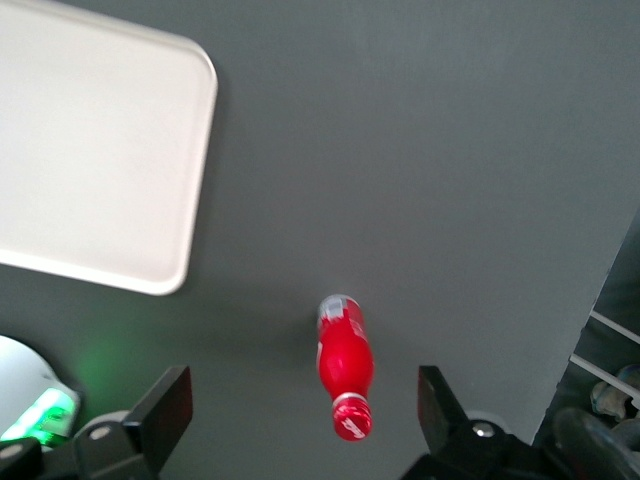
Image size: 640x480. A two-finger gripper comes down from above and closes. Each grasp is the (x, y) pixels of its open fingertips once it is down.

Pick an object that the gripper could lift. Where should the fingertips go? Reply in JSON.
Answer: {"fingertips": [[315, 400], [377, 387]]}

